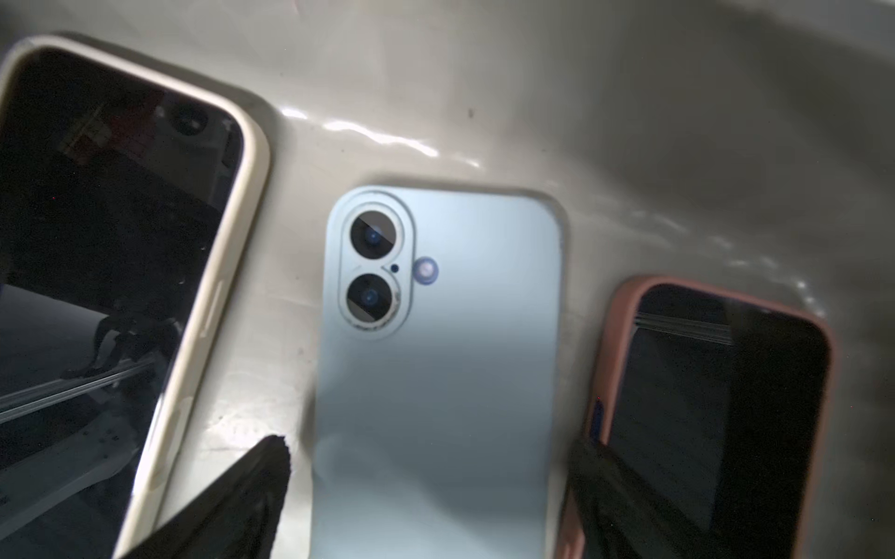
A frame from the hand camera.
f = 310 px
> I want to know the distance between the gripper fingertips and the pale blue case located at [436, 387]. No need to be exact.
~0.02 m
